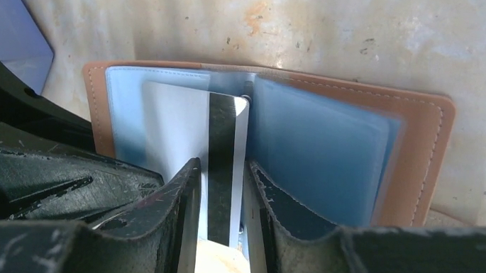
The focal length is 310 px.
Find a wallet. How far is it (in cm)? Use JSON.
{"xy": [344, 138], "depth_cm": 10.9}
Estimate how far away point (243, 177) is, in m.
0.142
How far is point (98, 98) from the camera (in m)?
0.153
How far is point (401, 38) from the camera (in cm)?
10.1
